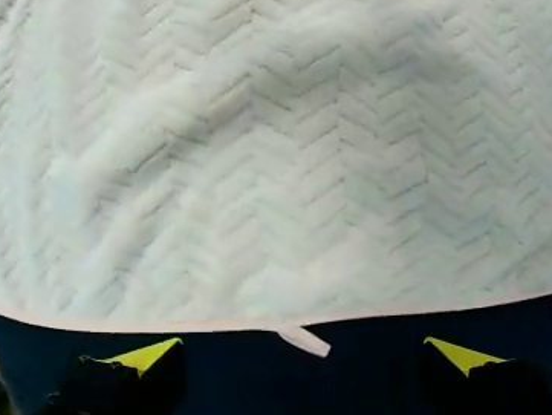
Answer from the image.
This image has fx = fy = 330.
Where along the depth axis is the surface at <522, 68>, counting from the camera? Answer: about 17.9 cm
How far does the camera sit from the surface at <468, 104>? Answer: about 18.3 cm
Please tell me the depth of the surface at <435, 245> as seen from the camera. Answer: about 19.2 cm
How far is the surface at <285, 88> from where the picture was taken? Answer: about 18.2 cm
